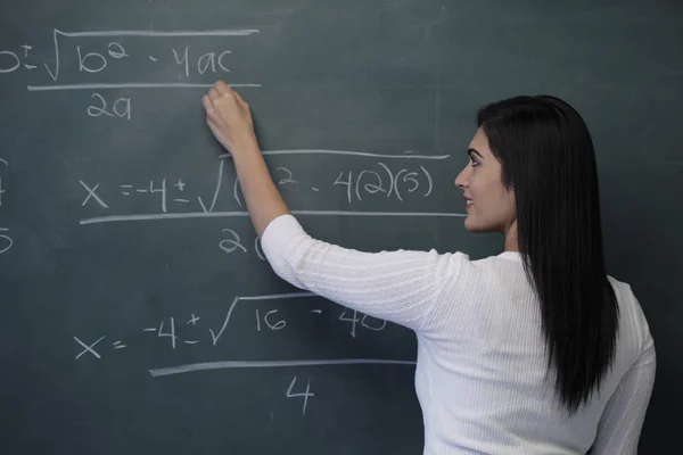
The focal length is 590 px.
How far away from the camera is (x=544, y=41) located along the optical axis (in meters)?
1.46

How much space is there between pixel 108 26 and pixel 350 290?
2.74 feet

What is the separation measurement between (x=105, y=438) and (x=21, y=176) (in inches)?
24.9

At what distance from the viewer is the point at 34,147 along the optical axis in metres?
1.33

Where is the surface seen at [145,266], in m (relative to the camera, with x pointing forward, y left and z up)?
(1.37, 0.45, -0.09)

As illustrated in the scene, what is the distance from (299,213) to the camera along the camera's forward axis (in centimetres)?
141

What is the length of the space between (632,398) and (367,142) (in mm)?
793

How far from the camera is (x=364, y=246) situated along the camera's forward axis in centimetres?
144

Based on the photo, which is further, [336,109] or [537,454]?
[336,109]

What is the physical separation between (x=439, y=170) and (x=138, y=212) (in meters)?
0.72

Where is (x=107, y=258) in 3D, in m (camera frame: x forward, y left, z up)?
(1.36, 0.54, -0.07)

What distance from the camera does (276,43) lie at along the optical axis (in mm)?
1383

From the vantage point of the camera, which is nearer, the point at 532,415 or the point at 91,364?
the point at 532,415

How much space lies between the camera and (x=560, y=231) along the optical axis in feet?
3.34

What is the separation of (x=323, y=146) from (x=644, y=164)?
82cm

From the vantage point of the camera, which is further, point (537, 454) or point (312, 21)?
point (312, 21)

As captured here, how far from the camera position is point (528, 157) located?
40.3 inches

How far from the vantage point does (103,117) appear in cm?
134

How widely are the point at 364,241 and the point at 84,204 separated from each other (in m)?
0.65

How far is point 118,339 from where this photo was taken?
137 cm

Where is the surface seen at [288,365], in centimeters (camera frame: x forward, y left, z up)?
(142, 13, -33)
